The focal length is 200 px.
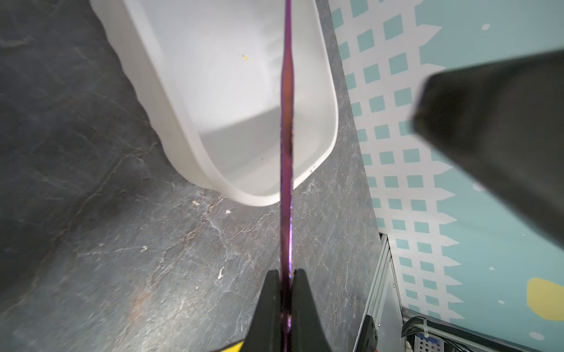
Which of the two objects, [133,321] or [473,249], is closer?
[133,321]

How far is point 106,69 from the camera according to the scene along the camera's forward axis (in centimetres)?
11.7

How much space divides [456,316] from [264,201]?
72.6 cm

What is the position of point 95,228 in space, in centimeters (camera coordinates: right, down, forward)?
(-10.6, 3.0, 10.9)

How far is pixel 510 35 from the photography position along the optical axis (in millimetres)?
292

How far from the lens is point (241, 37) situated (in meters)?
0.194

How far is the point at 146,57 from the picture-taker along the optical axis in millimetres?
79

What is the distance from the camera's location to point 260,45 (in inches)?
8.36

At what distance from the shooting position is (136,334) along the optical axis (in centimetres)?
12.0

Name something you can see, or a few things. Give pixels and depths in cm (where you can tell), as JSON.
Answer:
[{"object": "knife", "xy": [286, 137]}, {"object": "white bin", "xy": [244, 195], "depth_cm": 10.7}]

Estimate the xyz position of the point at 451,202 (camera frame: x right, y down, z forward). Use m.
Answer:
(0.358, 0.066, 0.426)

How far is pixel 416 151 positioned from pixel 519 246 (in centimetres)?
25.7

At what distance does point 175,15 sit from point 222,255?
0.586 feet

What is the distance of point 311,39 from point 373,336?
496 mm

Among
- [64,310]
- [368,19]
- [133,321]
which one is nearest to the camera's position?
[64,310]

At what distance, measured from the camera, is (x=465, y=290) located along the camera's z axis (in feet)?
1.603

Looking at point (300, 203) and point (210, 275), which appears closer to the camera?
point (210, 275)

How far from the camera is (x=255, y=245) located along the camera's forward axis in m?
0.195
